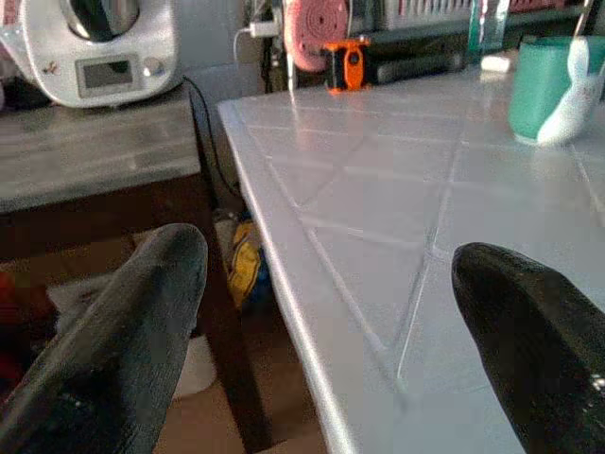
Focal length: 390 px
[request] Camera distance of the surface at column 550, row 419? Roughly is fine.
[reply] 0.07 metres
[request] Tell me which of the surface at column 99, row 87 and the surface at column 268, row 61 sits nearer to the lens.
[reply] The surface at column 99, row 87
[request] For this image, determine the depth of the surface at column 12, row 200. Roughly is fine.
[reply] 0.42 metres
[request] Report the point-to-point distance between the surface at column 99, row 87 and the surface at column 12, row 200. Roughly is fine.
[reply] 0.40 metres
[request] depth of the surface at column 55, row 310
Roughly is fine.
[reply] 1.03 metres
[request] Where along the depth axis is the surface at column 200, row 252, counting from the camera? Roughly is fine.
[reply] 0.10 metres
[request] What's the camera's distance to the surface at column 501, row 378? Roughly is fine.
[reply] 0.08 metres
